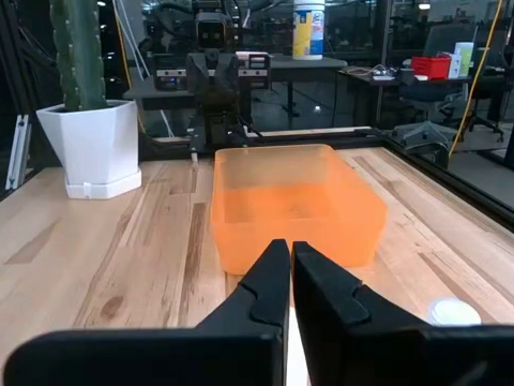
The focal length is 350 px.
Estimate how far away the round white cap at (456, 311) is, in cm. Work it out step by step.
Actual size ≈ 3.1 cm
Opposite edges: (428, 311), (475, 311)
Size in pixels = 475 - 428 = 47 px
Distance = focal length * actual size / size in pixels = 350 * 3.1 / 47 = 23.1 cm
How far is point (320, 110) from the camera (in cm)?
301.7
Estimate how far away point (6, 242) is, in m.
0.448
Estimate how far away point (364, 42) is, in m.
3.176
